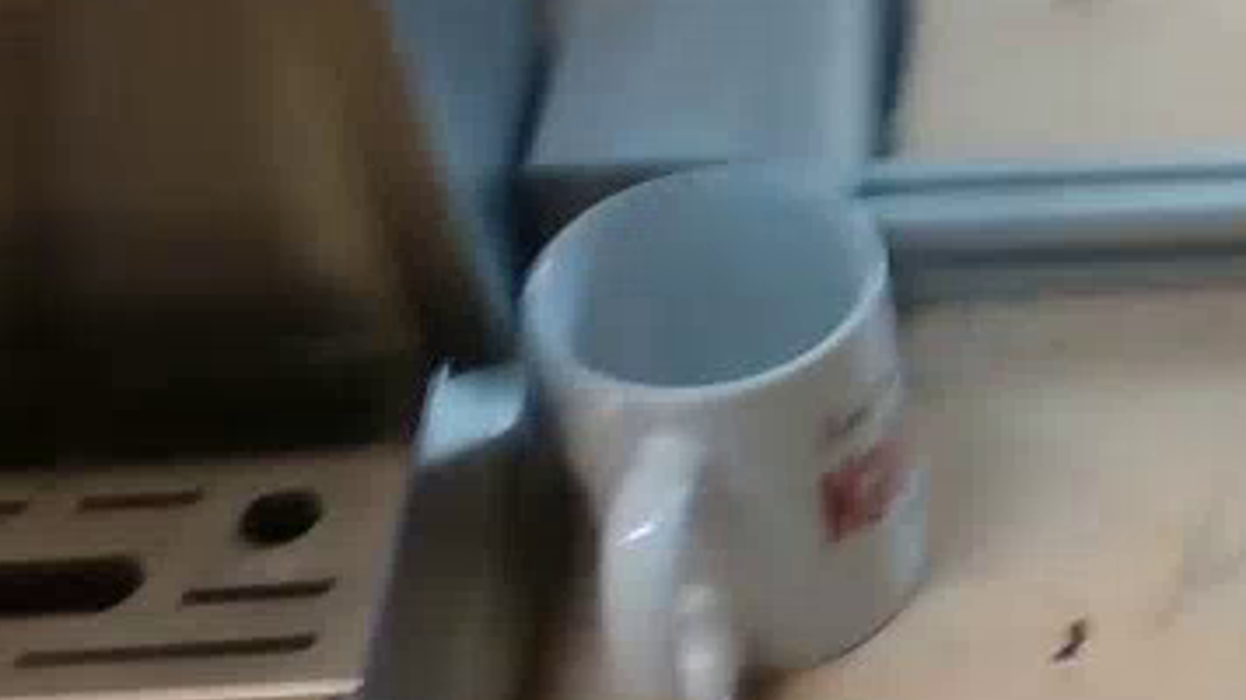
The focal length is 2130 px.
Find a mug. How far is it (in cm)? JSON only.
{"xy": [740, 449], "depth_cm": 46.4}
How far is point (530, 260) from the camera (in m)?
0.551
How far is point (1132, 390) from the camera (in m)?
0.581
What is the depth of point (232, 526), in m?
0.490
